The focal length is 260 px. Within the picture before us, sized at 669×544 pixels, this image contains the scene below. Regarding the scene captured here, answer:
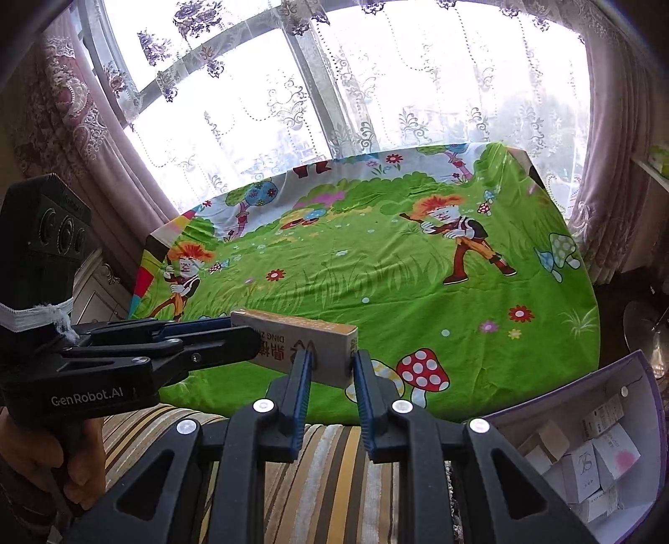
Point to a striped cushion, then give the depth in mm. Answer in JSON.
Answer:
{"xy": [334, 473], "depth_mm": 160}

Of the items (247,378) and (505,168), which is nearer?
(247,378)

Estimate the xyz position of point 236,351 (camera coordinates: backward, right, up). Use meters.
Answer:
(-0.125, -0.048, -0.032)

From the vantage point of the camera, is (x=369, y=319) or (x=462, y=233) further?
(x=462, y=233)

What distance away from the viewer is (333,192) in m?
0.630

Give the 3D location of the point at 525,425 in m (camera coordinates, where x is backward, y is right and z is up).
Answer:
(-0.206, 0.230, -0.159)

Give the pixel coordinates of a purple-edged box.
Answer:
[643,422]

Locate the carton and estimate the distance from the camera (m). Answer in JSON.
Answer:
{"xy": [300, 341], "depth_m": 0.128}

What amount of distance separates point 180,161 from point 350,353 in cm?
90.8

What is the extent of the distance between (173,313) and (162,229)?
0.796ft

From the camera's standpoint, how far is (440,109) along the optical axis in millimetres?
535

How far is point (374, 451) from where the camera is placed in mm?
67

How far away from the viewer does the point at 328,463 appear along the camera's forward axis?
0.558 feet

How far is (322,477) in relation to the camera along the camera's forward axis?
15.6 centimetres

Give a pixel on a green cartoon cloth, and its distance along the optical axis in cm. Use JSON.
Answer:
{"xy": [376, 267], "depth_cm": 39.9}

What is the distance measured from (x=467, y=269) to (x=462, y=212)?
0.162 m

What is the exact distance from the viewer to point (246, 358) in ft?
0.425

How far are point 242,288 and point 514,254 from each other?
48.3 centimetres

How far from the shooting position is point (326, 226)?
1.759ft

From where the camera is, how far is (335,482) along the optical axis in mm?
150

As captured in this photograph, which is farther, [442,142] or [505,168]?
[442,142]
